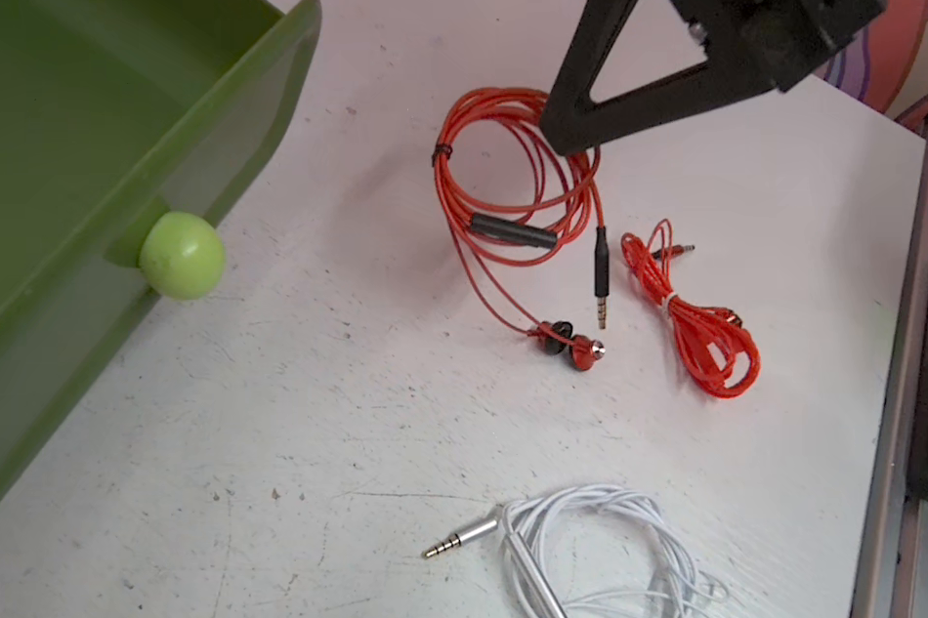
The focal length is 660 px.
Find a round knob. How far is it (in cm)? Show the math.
Pixel: (181, 256)
Endpoints: (164, 295), (202, 218)
Size in pixels = √((202 − 164)² + (295 − 218)²) = 86 px
Physical size ≈ 2.3 cm
Depth = focal length × physical size ÷ size in pixels = 660 × 2.3 ÷ 86 = 17.7 cm
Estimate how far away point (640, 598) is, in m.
0.255
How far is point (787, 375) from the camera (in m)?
0.339
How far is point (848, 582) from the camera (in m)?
0.283
